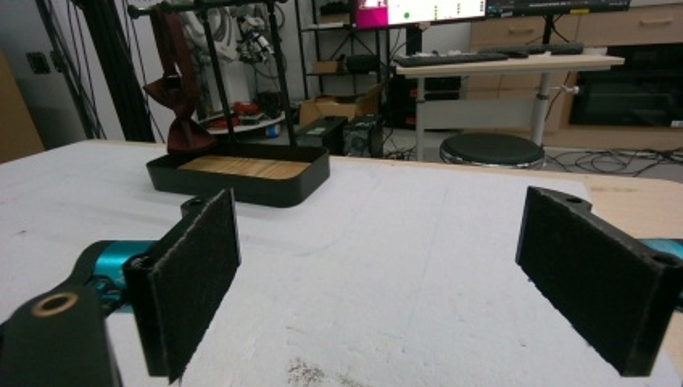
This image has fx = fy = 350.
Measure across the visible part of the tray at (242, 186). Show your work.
True size ≈ 19.9 cm
Edges: (148, 169), (327, 178)
Size in pixels = sqrt((327 - 148)^2 + (178 - 169)^2) = 179 px
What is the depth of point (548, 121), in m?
2.244
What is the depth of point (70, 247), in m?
0.299
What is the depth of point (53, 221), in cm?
34.7
